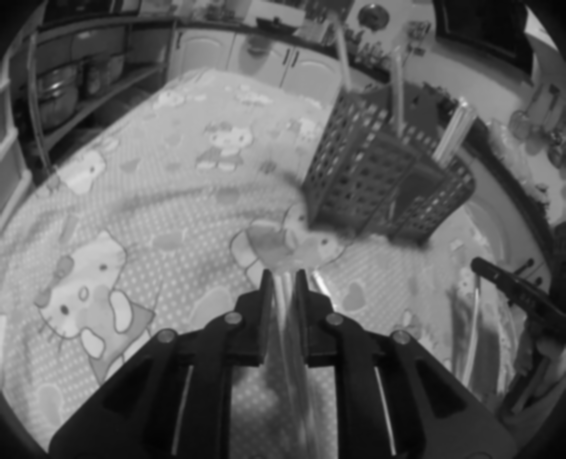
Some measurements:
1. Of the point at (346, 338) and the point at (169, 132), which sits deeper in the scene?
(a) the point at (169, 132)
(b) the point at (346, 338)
(a)
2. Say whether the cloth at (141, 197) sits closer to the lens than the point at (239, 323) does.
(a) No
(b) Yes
(a)
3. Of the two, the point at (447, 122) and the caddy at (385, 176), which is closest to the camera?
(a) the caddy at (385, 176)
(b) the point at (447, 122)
(a)
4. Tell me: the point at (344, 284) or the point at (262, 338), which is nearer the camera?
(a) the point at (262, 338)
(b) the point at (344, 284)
(a)
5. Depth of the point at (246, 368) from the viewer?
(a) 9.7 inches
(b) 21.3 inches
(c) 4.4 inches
(c)
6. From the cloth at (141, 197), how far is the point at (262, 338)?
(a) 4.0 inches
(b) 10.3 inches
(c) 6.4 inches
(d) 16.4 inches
(c)
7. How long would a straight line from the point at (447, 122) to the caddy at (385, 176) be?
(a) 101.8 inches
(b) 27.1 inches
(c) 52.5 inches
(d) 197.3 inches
(b)
